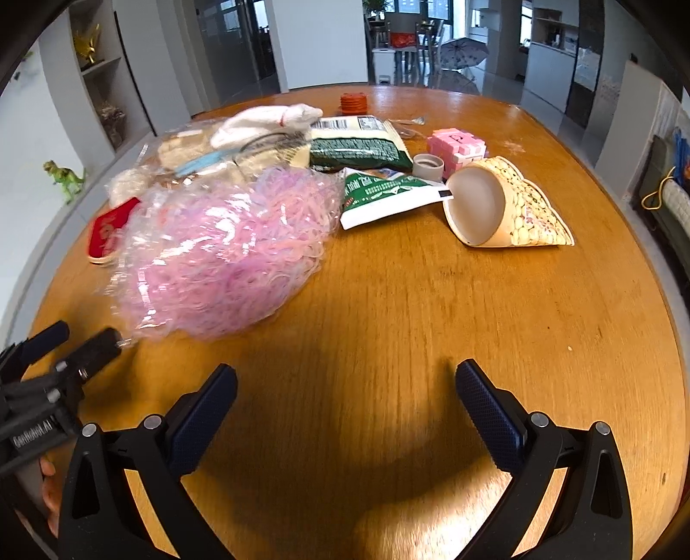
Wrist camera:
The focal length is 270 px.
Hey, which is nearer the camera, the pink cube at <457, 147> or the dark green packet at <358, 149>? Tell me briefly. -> The pink cube, by the look of it.
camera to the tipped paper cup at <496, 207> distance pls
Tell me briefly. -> Roughly 13.7 cm from the viewpoint.
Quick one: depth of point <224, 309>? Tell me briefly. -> Depth: 12.3 cm.
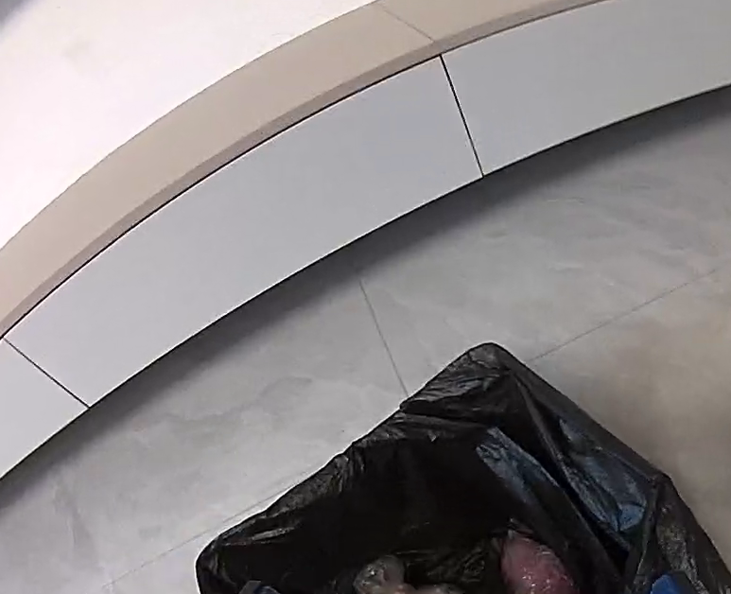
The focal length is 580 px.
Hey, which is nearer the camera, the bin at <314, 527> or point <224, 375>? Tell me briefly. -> The bin at <314, 527>, by the look of it.
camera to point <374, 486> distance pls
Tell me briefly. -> Roughly 49.9 cm from the viewpoint.
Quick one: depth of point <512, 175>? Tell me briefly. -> Depth: 99.5 cm.
